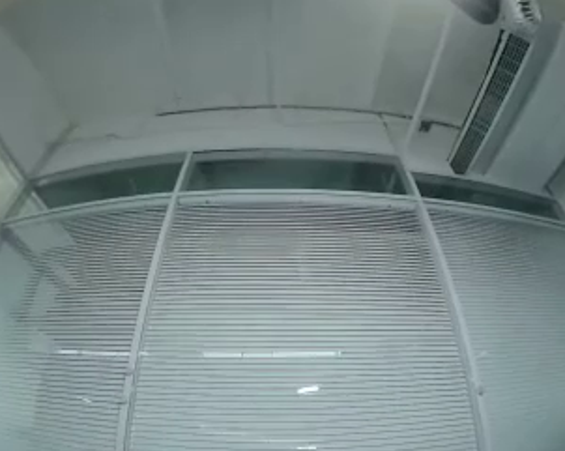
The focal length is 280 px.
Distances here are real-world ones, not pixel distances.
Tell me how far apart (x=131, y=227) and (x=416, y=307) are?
1.380 meters

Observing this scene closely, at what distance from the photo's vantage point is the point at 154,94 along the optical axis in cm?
216.3

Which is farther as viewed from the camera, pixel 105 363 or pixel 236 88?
pixel 236 88

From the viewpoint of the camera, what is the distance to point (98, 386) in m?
0.809

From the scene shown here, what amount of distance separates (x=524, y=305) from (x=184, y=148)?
6.847ft

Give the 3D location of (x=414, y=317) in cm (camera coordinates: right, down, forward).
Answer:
(53.6, 34.3, 102.8)

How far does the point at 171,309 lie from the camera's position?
103.7 cm

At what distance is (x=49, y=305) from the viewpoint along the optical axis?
3.468 feet

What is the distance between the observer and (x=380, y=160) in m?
1.800

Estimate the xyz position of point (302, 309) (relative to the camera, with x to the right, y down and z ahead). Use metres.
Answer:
(0.075, 0.316, 1.042)

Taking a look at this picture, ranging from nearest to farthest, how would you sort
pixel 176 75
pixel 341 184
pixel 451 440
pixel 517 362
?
pixel 451 440 < pixel 517 362 < pixel 341 184 < pixel 176 75

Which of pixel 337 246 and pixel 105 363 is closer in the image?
pixel 105 363

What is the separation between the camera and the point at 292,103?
2237mm

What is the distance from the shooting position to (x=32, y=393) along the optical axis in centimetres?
77.2

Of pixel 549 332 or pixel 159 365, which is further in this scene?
pixel 549 332

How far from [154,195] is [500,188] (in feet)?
7.031

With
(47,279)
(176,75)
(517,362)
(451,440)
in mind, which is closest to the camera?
(451,440)

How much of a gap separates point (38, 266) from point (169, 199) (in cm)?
77.1

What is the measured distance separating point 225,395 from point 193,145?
1.548 metres

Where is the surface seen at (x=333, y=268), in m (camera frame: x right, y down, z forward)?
(0.218, 0.176, 1.185)

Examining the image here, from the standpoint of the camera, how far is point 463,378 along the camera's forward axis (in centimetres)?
84.4

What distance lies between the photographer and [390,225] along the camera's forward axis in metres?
1.388

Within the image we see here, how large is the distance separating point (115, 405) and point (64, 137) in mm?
2307
